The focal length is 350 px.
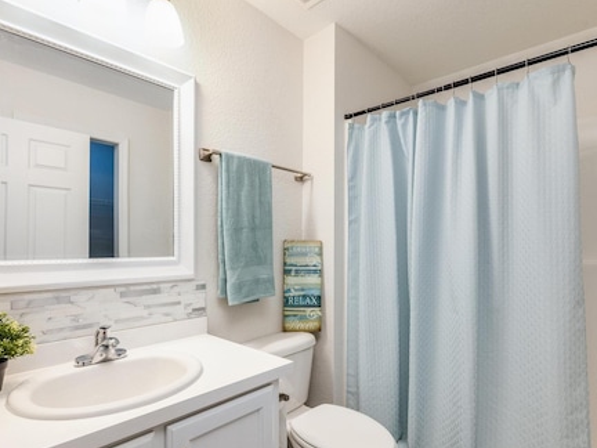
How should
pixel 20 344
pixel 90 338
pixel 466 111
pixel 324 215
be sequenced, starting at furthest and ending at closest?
pixel 324 215, pixel 466 111, pixel 90 338, pixel 20 344

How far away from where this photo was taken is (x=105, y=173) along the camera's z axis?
1.28 metres

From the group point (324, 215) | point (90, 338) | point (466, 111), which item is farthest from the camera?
point (324, 215)

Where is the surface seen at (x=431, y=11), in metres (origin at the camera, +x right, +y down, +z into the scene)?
(0.67, -1.05, 1.76)

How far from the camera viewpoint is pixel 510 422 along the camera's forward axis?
1.24 metres

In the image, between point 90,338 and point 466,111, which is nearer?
point 90,338

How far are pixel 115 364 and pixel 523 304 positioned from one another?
4.80 feet

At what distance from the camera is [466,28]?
73.5 inches

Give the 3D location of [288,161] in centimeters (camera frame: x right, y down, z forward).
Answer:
(-5, -33, 189)

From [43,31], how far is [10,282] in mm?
776

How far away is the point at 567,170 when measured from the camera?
3.85 ft

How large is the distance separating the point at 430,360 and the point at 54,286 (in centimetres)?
146

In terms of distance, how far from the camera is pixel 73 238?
119cm

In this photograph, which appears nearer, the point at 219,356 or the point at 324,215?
the point at 219,356

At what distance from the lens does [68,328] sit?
3.73ft

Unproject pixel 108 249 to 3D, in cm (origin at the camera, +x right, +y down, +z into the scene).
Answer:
(-66, 10, 126)

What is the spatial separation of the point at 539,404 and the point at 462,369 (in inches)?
11.0

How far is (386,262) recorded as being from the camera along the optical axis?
5.47 ft

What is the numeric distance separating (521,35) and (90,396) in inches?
101

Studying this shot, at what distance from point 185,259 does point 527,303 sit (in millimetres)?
1346

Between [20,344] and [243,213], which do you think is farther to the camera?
[243,213]

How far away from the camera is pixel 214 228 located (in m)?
1.56

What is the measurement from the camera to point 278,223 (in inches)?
71.5
